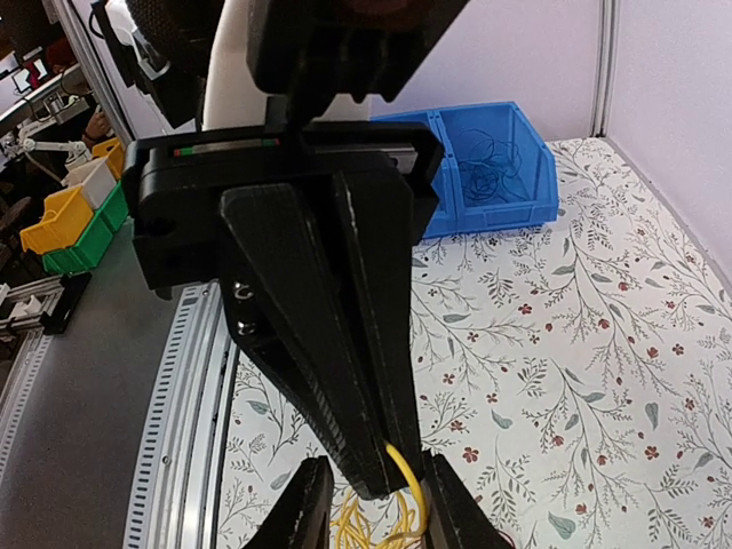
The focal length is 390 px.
What's the distance from my viewpoint to the yellow tray at (53,220)? A rough figure will do. Reply in plain English.
Answer: By my estimate, the yellow tray at (53,220) is 24in from the camera.
how far away is the point at (484,189) from the camera in this shot
A rough figure will do. Reply in plain English.
Answer: The range from the camera to the point at (484,189) is 25in.
As seen in the photo, which lies farther from the camera: the point at (341,85) or the green tray at (105,215)? Reply in plain English.
Answer: For the point at (341,85) versus the green tray at (105,215), the deeper object is the green tray at (105,215).
What's the front-to-back distance from the point at (302,54) to the point at (614,512), relative to the camera? A rough figure will do. Reply in plain English.
Answer: The camera's distance to the point at (614,512) is greater than its distance to the point at (302,54) by 8in.
What is the Euclidean distance between the yellow tray at (53,220) and the point at (700,158)? A rough figure will do. Reply in plain English.
Answer: The direct distance between the yellow tray at (53,220) and the point at (700,158) works out to 46in.
Along the viewing direction, how far away is the point at (353,144)? A rough figure will do. Reply in plain English.
Answer: The camera sees the point at (353,144) at a depth of 4in.
How much farther away does the point at (700,158) sit than the point at (297,222)? A rough figure will do. Reply in plain English.
Answer: Along the depth axis, the point at (700,158) lies beyond the point at (297,222) by 14in.
